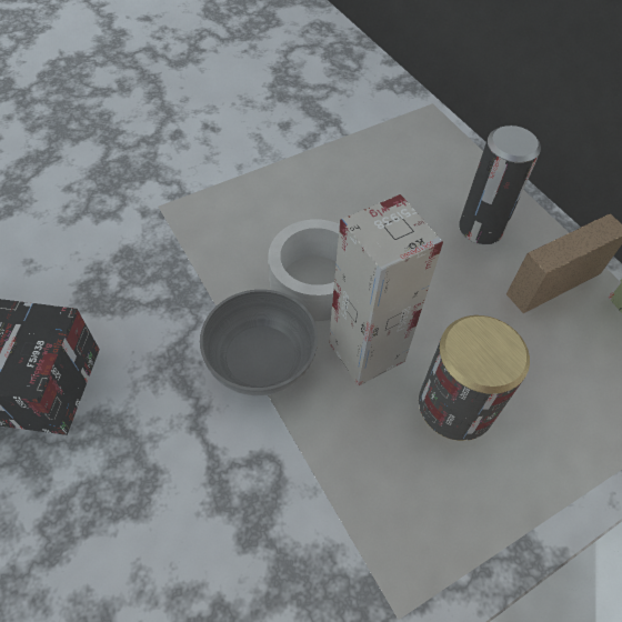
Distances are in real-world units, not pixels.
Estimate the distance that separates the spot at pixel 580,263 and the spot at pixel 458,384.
231 mm

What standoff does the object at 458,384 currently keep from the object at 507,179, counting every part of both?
172 mm

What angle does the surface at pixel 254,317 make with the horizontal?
46°

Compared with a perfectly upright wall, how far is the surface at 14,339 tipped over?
90°

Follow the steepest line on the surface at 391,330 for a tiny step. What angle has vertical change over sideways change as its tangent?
90°

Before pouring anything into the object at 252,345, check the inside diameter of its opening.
107 mm

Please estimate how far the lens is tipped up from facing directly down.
34°

